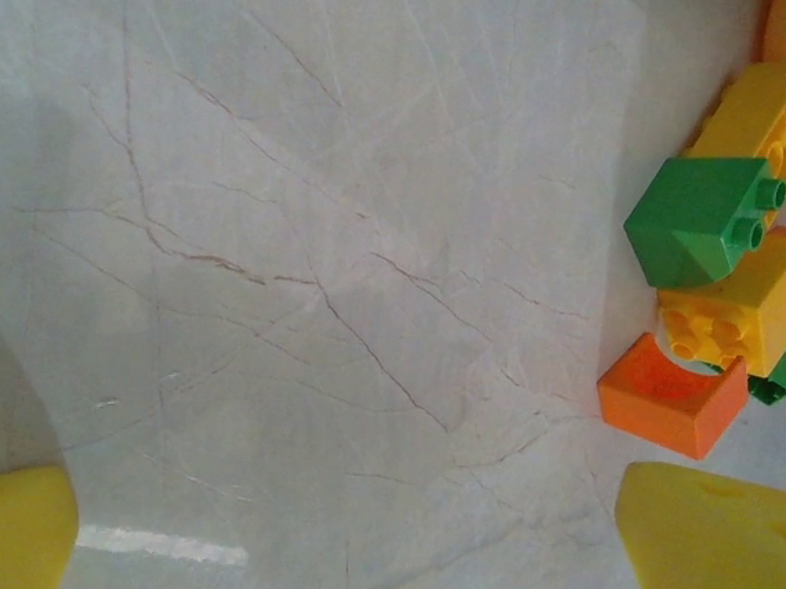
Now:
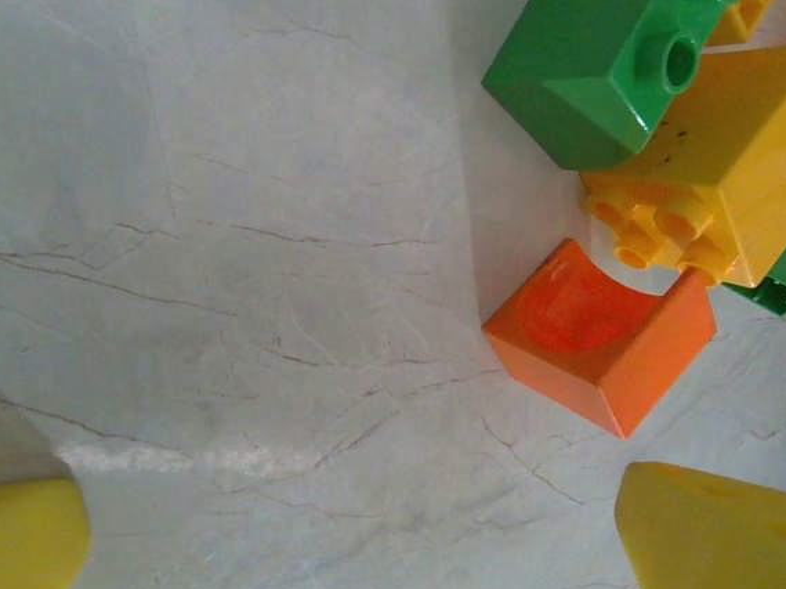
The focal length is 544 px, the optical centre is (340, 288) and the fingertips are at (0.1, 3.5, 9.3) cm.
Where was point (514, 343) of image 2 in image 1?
[625, 391]
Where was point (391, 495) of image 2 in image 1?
[529, 496]
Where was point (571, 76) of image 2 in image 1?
[694, 232]
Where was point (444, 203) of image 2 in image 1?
[594, 295]
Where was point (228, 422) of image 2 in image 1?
[471, 413]
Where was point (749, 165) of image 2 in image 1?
[771, 299]
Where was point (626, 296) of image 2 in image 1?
[683, 374]
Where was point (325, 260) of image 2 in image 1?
[537, 316]
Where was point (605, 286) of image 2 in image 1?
[669, 366]
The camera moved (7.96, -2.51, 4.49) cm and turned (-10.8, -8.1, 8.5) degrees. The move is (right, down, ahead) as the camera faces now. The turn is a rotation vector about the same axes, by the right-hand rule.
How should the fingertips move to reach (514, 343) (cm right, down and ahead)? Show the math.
Same point in image 1: (625, 391)
Lens distortion: small
Without the rotation = (625, 391) rotated by (10.8, 8.1, -8.5) degrees = (733, 240)
Shift in x = 733 - 514 = 219 px
Pixels from centre = 733 - 340 = 393 px
Depth = (focal length * move right - pixels from centre * move ahead) / shift = (544 * 7.96 - 393 * 4.49) / 219 = (4330.24 - 1764.57) / 219 = 2565.67 / 219 = 11.7 cm
Right of the camera = (x - centre x) * depth / focal length = (514 - 340) * 11.7 / 544 = 3.7 cm
Down from the camera = (y - centre y) * depth / focal length = (343 - 288) * 11.7 / 544 = 1.2 cm
From the fingertips = (right, down, depth) - fingertips = (3.7, 1.2, 11.7) - (0.1, 3.5, 9.3) = (3.6, -2.3, 2.4) cm
Between the fingers? no
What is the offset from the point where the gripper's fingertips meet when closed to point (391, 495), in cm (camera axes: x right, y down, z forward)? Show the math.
Same point in image 1: (529, 496)
Lens distortion: small
Without the rotation = (529, 496) rotated by (10.8, 8.1, -8.5) degrees = (631, 359)
Shift in x = 631 - 391 = 240 px
Pixels from centre = 631 - 340 = 291 px
Depth = (focal length * move right - pixels from centre * move ahead) / shift = (544 * 7.96 - 291 * 4.49) / 240 = (4330.24 - 1306.59) / 240 = 3023.65 / 240 = 12.6 cm
Right of the camera = (x - centre x) * depth / focal length = (391 - 340) * 12.6 / 544 = 1.2 cm
Down from the camera = (y - centre y) * depth / focal length = (495 - 288) * 12.6 / 544 = 4.8 cm
From the fingertips = (right, down, depth) - fingertips = (1.2, 4.8, 12.6) - (0.1, 3.5, 9.3) = (1.1, 1.3, 3.3) cm
Between the fingers? no
